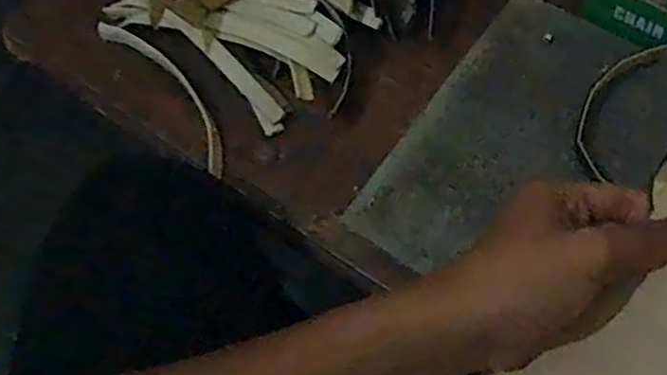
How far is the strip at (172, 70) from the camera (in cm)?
49.3
